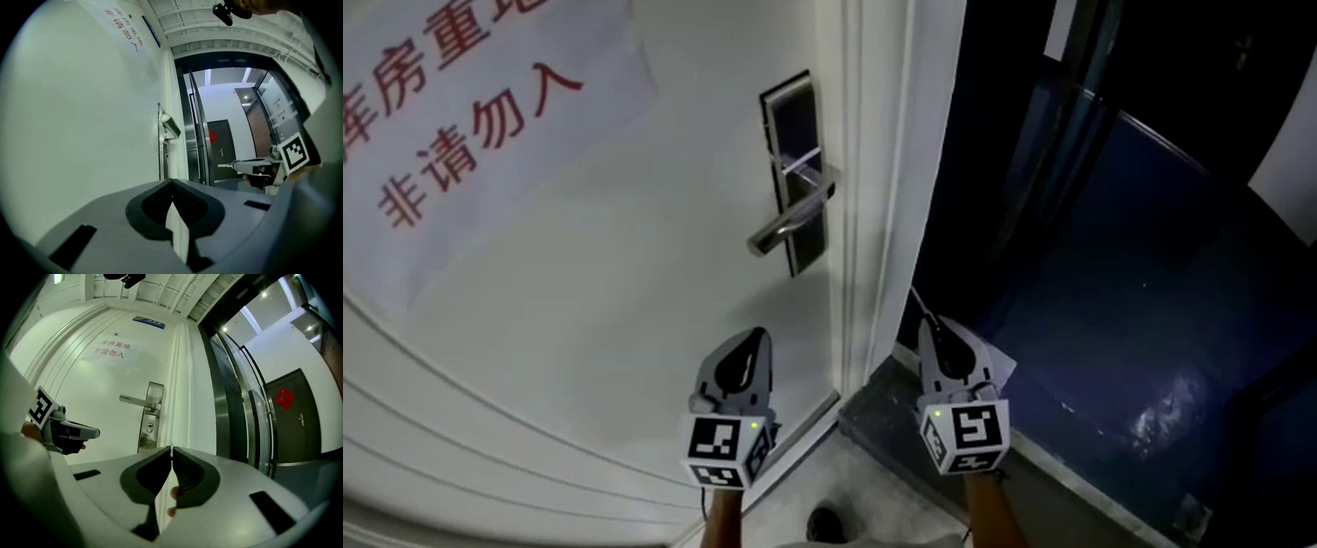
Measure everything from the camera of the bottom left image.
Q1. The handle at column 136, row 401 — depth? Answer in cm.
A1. 24.9 centimeters.

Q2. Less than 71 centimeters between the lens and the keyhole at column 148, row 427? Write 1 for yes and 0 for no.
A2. 1

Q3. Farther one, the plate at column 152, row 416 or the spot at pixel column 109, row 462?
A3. The plate at column 152, row 416.

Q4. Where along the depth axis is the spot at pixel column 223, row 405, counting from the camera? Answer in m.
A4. 0.409 meters.

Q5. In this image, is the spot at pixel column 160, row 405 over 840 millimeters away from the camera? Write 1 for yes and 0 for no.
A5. 0

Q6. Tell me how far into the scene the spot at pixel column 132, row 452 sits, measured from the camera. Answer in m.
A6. 0.258 meters.

